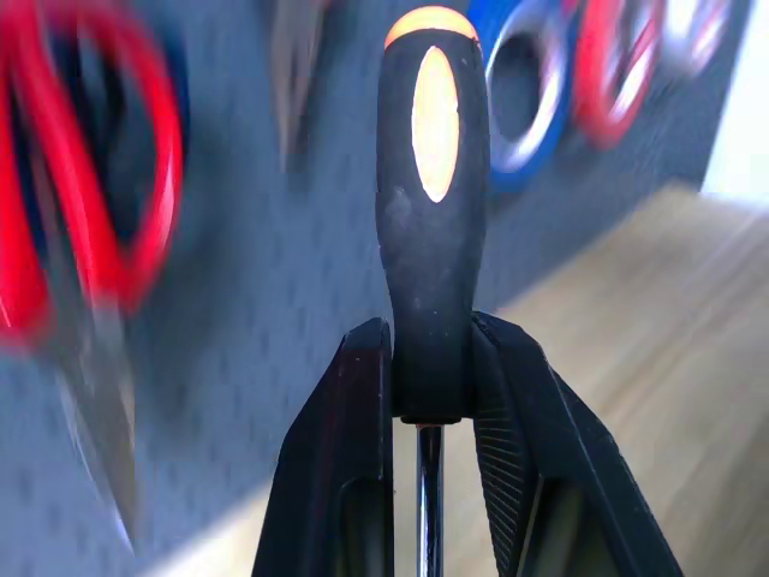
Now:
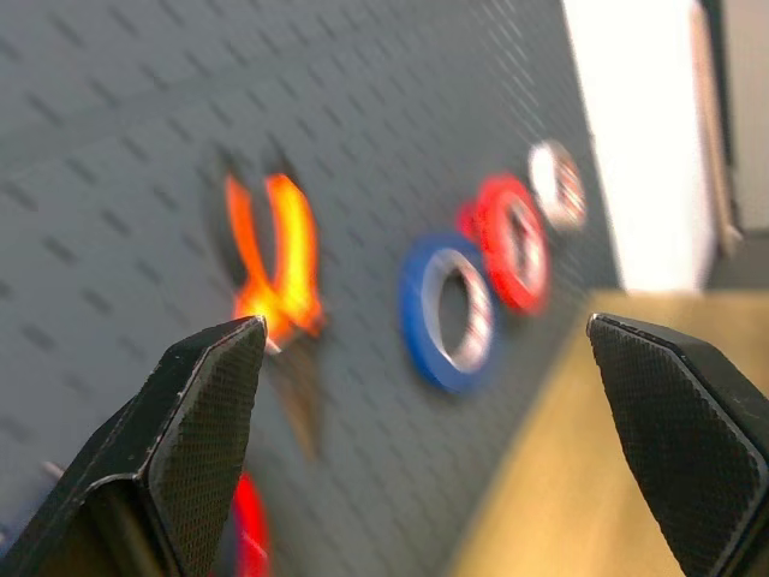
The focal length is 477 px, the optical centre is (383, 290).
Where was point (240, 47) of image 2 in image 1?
out of view
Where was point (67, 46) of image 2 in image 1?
out of view
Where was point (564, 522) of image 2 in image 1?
hidden
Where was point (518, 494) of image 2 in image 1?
hidden
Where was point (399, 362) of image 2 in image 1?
hidden
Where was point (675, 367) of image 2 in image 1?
on the gripper
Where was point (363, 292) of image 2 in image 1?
hidden
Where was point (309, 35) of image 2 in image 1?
out of view
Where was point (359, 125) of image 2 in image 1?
out of view
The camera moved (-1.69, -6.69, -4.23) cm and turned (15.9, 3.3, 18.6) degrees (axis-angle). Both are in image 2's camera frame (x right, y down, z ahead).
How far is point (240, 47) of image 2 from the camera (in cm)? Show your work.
In image 1: out of view, so can't triangulate
Estimated depth ≈ 26.3 cm
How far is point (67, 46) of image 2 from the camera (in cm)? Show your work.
In image 1: out of view, so can't triangulate
Estimated depth ≈ 20.4 cm
